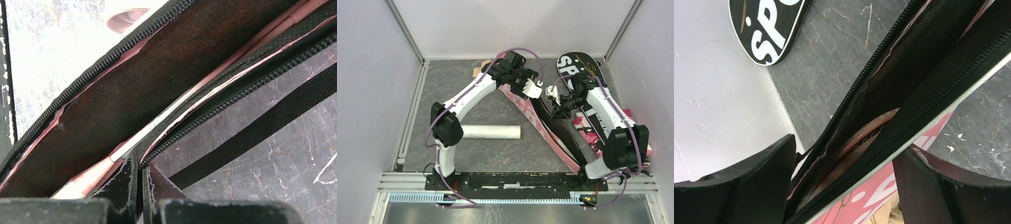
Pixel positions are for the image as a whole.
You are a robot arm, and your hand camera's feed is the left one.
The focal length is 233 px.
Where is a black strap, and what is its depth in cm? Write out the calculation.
Position in the image: (270, 118)
Endpoints: (269, 109), (281, 128)
Apparent size = sqrt((281 - 269)^2 + (128 - 109)^2) = 22 px
Real size ≈ 2.6 cm
Distance = focal length * real size / apparent size = 233 * 2.6 / 22 = 27.5 cm
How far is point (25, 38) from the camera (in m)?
0.31
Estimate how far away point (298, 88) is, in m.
0.26
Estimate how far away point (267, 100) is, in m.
0.27
